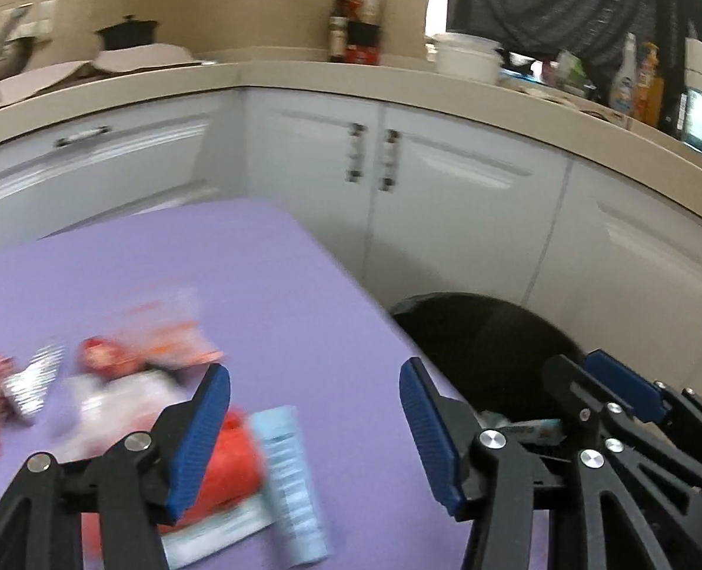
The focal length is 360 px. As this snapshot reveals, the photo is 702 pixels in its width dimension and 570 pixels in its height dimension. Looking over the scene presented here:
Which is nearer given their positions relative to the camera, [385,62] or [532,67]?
[532,67]

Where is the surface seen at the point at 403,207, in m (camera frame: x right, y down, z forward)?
(0.099, -0.144, 0.662)

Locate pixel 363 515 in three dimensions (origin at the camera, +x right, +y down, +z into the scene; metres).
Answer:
(0.009, 0.110, 0.148)

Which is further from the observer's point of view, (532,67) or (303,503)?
(532,67)

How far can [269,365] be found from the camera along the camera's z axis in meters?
0.221

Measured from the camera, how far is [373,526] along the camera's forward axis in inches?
5.62

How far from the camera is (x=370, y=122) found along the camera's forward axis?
2.023ft

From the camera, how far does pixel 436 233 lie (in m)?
0.641

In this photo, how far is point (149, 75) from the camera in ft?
1.798

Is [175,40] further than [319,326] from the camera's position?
Yes

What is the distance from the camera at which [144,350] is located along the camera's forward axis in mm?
167

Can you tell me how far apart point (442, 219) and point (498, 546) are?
612mm

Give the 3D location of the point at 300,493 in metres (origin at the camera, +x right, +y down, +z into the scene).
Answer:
(-0.020, 0.093, 0.140)

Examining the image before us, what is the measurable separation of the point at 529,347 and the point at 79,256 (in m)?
0.529

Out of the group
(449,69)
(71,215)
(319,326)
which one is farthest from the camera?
(449,69)

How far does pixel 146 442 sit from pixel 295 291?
222 millimetres

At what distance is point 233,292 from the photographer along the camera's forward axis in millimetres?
277

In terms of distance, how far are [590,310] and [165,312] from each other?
1.966ft

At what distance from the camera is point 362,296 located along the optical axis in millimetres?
295

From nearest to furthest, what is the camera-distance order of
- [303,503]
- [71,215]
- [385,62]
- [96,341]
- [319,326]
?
[303,503] < [96,341] < [319,326] < [71,215] < [385,62]

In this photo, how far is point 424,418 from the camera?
9.5cm

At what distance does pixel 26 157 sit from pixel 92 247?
1.257 feet

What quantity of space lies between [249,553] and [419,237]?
23.90 inches
